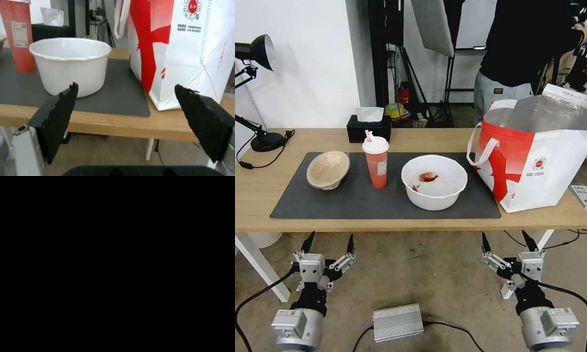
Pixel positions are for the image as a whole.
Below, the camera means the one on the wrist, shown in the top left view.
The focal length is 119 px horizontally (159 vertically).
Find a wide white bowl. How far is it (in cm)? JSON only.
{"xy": [70, 65], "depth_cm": 27.3}
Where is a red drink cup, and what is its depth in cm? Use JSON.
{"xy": [19, 39], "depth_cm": 38.2}
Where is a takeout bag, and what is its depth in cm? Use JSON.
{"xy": [186, 49], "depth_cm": 26.9}
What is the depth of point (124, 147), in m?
1.21
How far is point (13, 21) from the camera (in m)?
0.36
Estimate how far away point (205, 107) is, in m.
0.09
